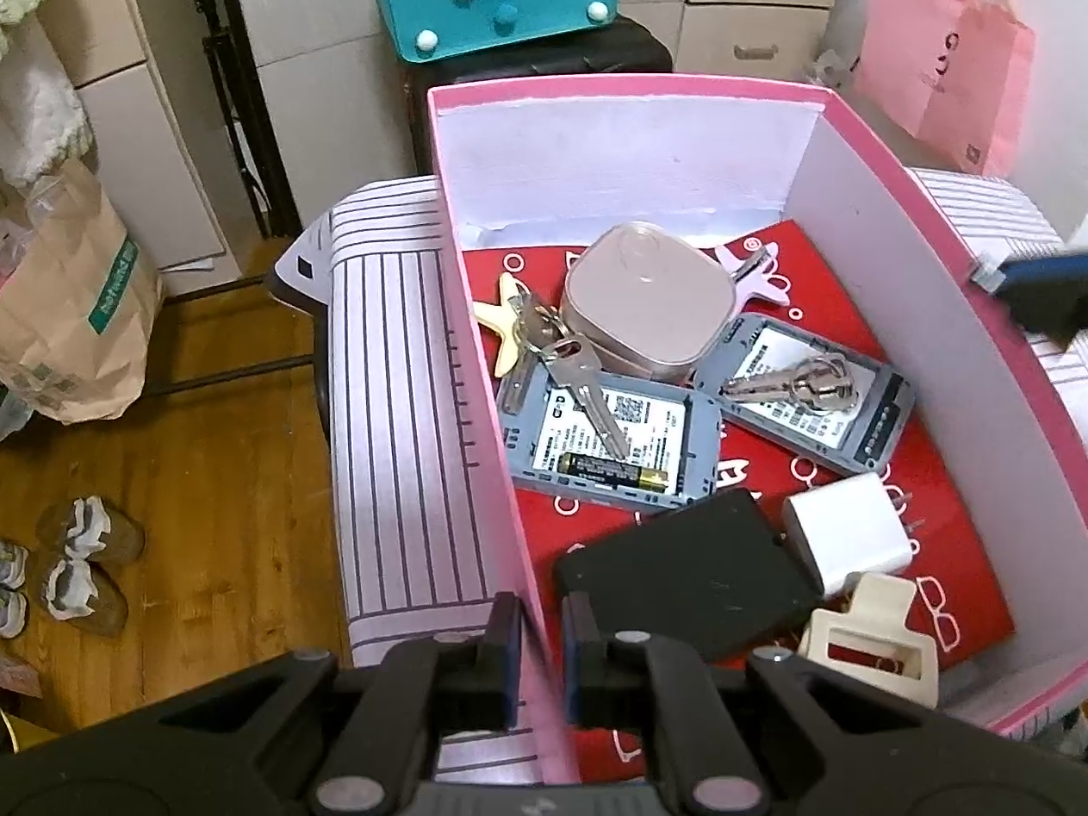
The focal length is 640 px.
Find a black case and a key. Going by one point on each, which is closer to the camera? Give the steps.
Black case: pixel (619, 48), depth ≈ 74.5 cm
Key: pixel (576, 367), depth ≈ 28.1 cm
Compare the depths: 28.1 < 74.5
Answer: key
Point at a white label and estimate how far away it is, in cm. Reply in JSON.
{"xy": [653, 426], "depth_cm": 27.7}
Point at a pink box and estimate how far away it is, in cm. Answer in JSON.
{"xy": [537, 161], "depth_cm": 28.7}
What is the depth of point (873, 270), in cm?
28.1
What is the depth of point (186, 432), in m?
1.053
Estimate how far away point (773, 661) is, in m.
0.088
